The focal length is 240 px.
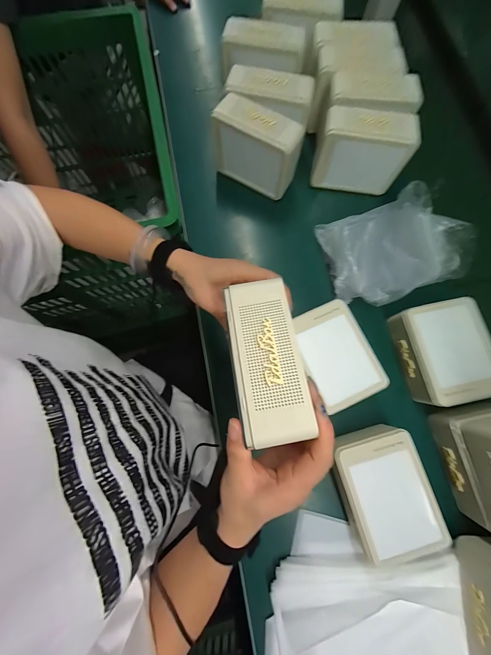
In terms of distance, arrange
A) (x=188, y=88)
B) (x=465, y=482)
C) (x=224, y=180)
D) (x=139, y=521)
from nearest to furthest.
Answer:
(x=139, y=521), (x=465, y=482), (x=224, y=180), (x=188, y=88)

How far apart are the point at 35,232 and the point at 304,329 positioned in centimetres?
34.7

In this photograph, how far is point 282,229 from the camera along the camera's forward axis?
1.722ft

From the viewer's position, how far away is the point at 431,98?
2.270 feet

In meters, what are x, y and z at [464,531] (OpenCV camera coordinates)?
(0.296, 0.276, 0.328)

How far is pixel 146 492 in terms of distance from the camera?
0.728 ft

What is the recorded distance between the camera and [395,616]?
0.295 meters

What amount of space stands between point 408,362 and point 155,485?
37.2 centimetres

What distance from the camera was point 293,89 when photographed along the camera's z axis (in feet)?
1.193

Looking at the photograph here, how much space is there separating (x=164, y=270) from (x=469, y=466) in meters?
0.470

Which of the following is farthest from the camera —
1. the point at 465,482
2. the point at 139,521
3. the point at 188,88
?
the point at 188,88

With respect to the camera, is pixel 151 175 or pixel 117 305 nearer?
pixel 117 305

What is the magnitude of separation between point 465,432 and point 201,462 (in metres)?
0.381

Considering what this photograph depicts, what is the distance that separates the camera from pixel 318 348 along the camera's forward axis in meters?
0.346

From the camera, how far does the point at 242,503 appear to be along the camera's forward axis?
19.9 cm

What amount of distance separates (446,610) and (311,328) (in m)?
0.378

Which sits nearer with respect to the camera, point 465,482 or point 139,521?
point 139,521

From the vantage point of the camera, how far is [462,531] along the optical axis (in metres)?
0.329

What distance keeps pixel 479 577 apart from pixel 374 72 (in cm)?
70.8

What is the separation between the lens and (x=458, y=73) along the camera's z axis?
24.69 inches

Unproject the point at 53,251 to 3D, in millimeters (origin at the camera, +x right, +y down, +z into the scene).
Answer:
(-236, -94, 299)

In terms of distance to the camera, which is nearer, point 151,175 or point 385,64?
point 385,64

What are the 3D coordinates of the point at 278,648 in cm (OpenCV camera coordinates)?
(4.1, 40.1, 30.3)
